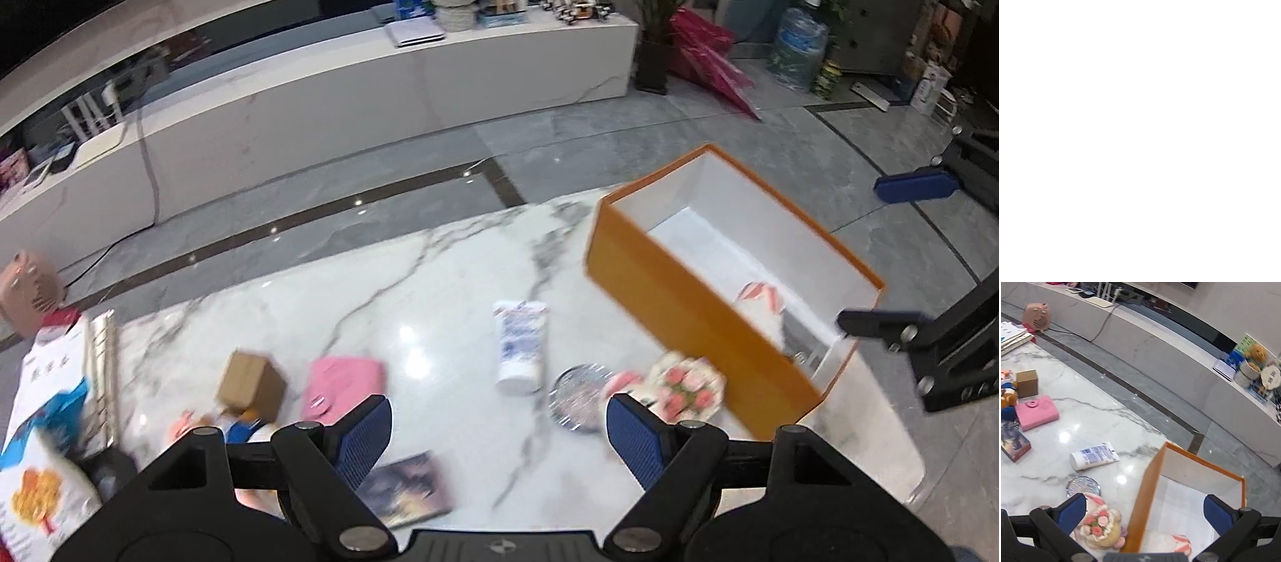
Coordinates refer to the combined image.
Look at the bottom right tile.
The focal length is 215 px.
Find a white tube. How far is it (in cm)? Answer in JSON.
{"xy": [1093, 456], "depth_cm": 45.9}
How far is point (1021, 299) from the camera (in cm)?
140.0
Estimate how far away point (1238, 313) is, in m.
1.086
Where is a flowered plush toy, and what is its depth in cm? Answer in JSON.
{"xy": [1099, 526], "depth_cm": 32.0}
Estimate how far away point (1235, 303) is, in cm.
105.2
